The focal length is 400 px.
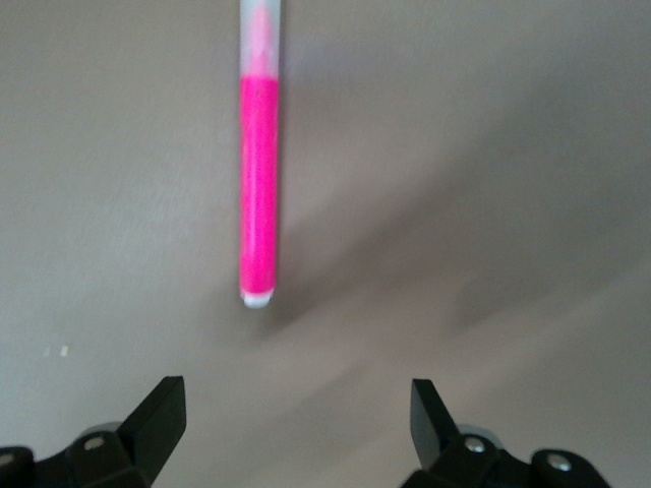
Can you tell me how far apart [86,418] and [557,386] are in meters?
0.255

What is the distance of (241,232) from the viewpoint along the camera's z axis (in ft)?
0.582

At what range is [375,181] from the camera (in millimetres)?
178

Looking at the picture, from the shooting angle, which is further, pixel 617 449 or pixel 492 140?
pixel 617 449

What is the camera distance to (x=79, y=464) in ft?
0.323

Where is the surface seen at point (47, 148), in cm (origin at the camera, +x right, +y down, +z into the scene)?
(-12.6, -4.3, 17.4)

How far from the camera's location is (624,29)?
0.531 feet

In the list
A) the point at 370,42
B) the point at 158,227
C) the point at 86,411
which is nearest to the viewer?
the point at 370,42

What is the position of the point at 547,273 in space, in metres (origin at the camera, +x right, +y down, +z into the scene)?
(0.107, 0.014, 0.191)

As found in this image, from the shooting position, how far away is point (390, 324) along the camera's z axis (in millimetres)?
198

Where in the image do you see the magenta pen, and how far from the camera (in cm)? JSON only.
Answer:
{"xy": [258, 163], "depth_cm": 16.7}

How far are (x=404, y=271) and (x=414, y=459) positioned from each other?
0.112 metres

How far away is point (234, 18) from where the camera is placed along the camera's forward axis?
0.161 metres

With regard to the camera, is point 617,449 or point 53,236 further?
point 617,449

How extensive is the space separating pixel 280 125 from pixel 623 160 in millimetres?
155

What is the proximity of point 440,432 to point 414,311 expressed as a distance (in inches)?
3.32

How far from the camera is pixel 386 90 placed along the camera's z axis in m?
0.168

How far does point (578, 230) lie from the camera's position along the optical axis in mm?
184
